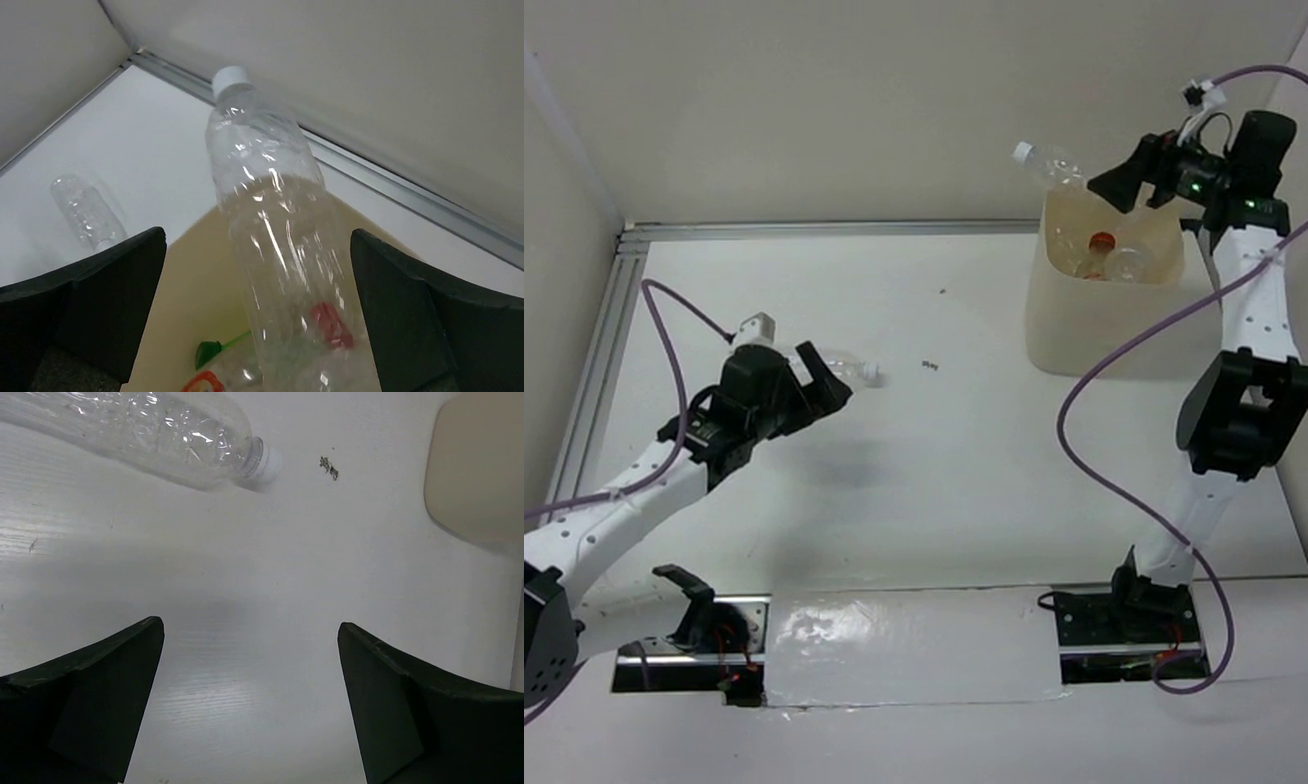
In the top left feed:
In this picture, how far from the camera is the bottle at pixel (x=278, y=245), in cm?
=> about 21 cm
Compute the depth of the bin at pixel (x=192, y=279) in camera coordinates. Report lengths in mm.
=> about 261 mm
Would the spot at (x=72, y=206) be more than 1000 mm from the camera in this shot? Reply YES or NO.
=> NO
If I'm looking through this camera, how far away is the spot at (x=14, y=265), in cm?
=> about 61 cm
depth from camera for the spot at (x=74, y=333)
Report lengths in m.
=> about 0.08 m
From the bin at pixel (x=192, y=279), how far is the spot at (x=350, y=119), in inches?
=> about 14 in
